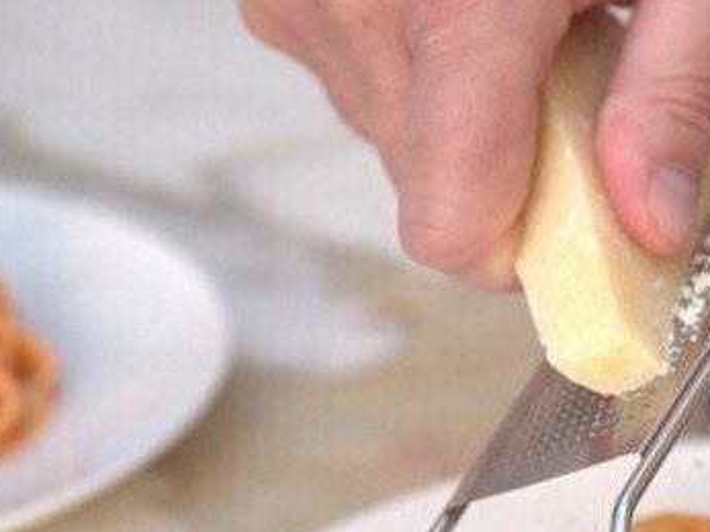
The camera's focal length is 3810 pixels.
**Question:** Does the block of parmesan cheese @ (586,236) surpass 0.7 inches in width?
**Answer:** yep

